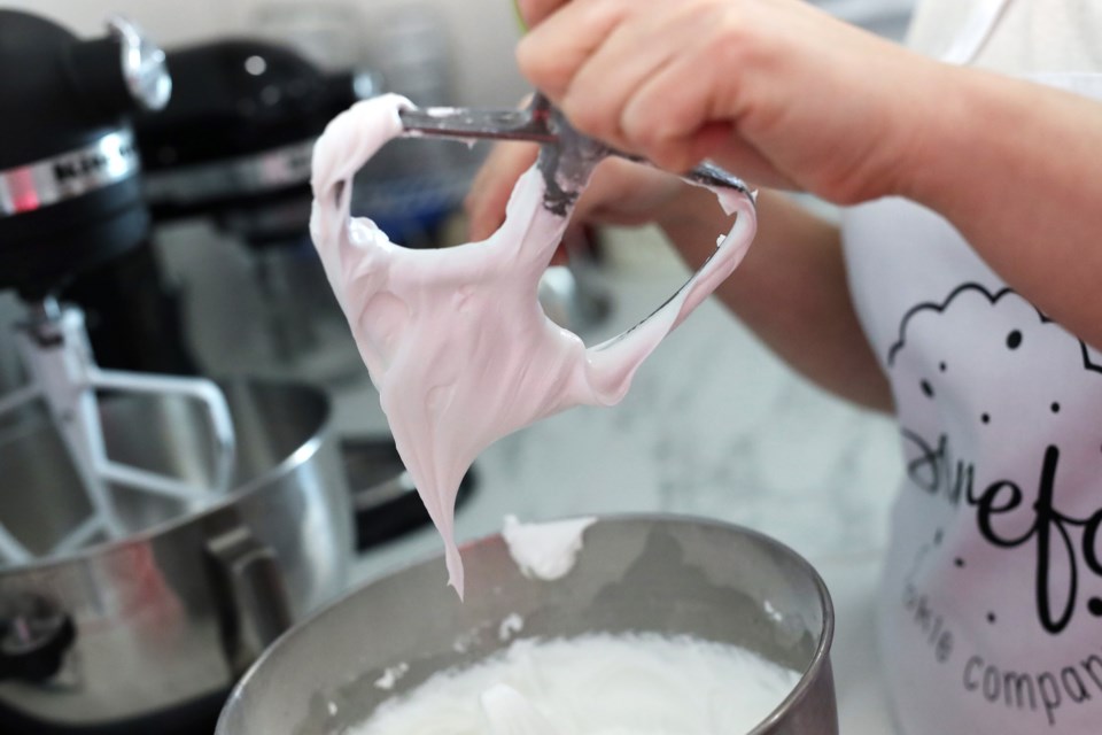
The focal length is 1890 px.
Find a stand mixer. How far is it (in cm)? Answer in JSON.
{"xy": [266, 224], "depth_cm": 118.8}
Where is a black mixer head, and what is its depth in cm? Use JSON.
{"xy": [239, 137], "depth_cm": 114.4}
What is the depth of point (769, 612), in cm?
72.9
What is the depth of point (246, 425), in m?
1.03
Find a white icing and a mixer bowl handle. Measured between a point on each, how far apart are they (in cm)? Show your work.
White icing: at (472, 319), depth ≈ 68.6 cm
Mixer bowl handle: at (248, 593), depth ≈ 84.6 cm
Gap across the image ≈ 16.0 cm
Depth gap = 84.6 - 68.6 = 16.0 cm
Straight-line distance = sqrt(gap across the image^2 + depth gap^2) = sqrt(16.0^2 + 16.0^2) = 22.6 cm
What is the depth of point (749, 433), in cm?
116.1
